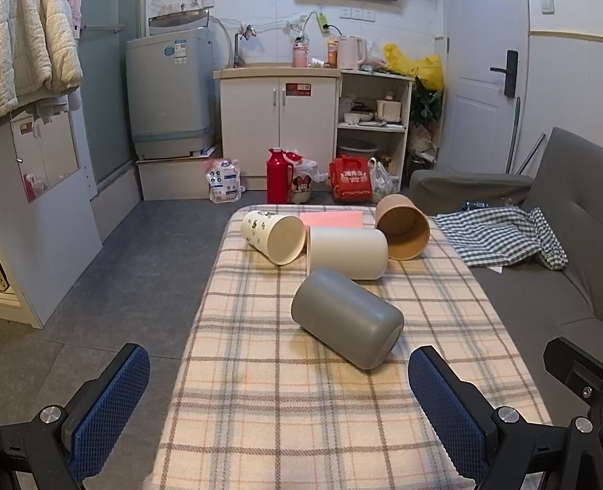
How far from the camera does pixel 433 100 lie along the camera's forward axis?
6.128ft

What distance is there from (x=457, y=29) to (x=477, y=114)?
652mm

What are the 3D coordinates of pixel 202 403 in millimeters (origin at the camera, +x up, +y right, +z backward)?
(-147, -90, -258)

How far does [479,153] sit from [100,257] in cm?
212.3

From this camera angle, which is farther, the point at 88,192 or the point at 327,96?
the point at 327,96

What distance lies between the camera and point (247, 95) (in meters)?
1.73

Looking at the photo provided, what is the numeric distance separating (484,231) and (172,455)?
103.7cm

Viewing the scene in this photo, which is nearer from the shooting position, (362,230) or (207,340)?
(207,340)

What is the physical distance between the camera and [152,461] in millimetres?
587

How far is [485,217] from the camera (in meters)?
0.97

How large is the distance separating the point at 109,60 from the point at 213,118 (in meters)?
0.79

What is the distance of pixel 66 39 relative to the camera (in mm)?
627

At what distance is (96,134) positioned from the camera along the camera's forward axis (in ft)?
4.44

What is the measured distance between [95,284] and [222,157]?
1.16 m

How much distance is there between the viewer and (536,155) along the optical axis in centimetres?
106.8

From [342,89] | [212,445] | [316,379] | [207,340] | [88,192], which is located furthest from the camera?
[342,89]

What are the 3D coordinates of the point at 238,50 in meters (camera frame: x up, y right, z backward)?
(1.351, -0.410, -1.872)

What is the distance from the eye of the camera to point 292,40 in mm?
1883

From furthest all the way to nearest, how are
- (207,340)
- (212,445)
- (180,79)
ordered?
(180,79) > (207,340) > (212,445)

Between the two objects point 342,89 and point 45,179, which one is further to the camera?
point 342,89

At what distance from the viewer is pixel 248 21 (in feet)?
5.87

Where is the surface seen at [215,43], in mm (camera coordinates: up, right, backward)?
(1425, -573, -1839)

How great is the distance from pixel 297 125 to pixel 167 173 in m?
0.86
